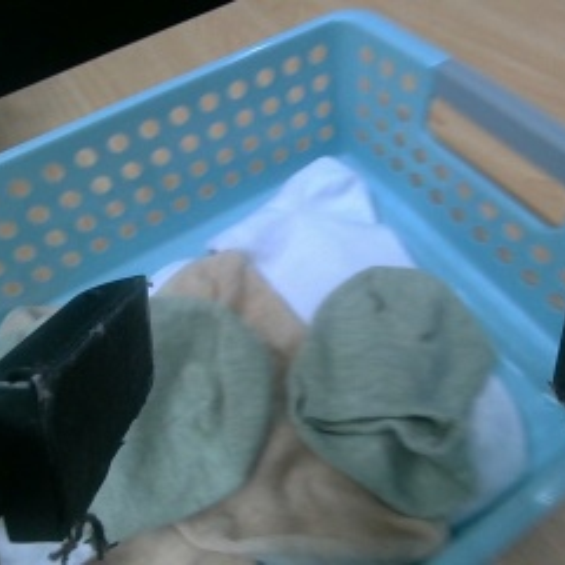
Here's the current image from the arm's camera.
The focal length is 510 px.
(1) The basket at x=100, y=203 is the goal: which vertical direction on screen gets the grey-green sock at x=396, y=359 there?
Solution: Up.
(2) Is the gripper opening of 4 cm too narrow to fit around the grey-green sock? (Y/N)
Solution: Y.
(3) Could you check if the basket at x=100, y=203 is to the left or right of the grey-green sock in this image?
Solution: Left.
